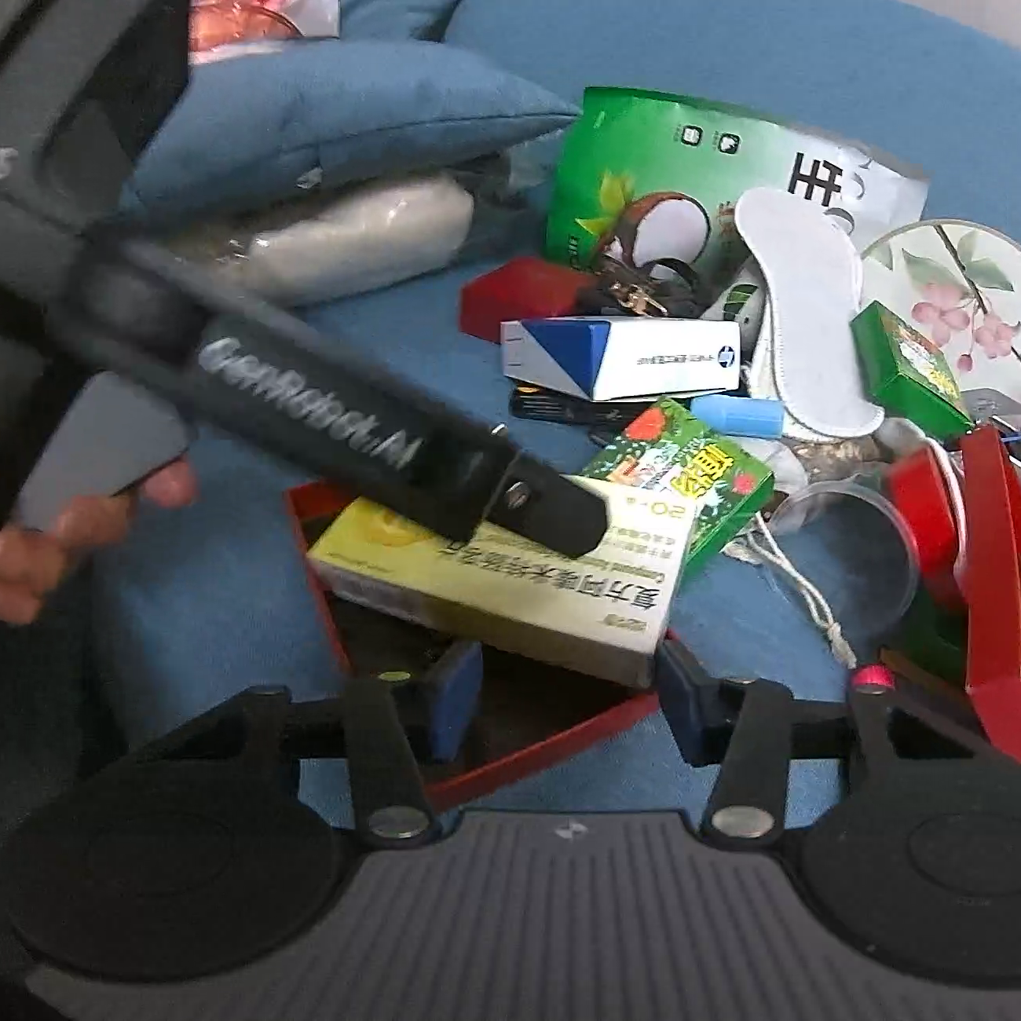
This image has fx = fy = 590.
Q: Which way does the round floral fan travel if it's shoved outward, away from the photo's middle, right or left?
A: right
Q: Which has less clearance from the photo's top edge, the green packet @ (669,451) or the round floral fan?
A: the round floral fan
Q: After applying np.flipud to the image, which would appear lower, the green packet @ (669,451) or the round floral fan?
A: the round floral fan
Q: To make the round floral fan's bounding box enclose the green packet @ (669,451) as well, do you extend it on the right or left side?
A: left
